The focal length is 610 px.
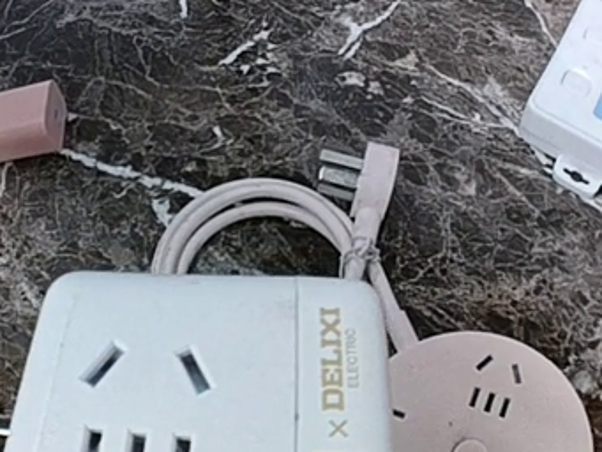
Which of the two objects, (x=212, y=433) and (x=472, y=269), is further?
(x=472, y=269)

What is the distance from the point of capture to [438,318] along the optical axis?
0.27 meters

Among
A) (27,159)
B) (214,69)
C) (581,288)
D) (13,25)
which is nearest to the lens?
(581,288)

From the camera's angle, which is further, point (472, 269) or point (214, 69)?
point (214, 69)

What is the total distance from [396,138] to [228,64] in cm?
11.2

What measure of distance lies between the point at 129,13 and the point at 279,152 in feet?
0.54

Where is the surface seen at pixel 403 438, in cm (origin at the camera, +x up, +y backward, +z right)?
(-7.8, -21.4, 4.0)

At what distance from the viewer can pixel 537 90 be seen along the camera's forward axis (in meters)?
0.29

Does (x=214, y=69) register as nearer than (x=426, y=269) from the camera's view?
No

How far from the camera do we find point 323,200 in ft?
0.94

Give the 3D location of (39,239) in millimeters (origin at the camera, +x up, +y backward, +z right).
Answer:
(-8, -299, -137)

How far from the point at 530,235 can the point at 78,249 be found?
0.23 meters

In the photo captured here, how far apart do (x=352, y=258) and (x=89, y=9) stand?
0.27m

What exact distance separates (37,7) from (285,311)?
40.1 cm

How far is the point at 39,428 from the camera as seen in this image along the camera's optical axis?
0.08 meters

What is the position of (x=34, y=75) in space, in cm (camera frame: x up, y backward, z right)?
(9.9, -36.2, -17.4)

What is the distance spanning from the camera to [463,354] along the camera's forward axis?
9.01 inches

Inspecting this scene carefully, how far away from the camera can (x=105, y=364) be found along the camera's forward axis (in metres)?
0.09

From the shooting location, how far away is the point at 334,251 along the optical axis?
287 mm

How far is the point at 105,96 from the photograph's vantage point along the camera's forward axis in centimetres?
34.6

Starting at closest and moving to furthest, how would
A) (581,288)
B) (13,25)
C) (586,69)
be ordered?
(581,288) → (586,69) → (13,25)

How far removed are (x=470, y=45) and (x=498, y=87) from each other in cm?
3.6

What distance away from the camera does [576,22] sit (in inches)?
12.28
